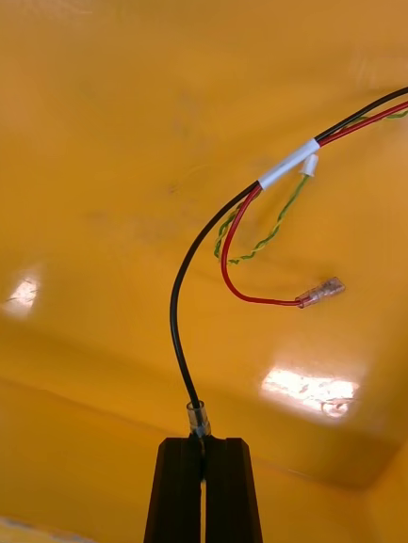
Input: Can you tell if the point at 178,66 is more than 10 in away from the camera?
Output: No.
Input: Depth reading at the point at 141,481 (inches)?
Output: Roughly 7.2 in.
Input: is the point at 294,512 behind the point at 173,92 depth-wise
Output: Yes.
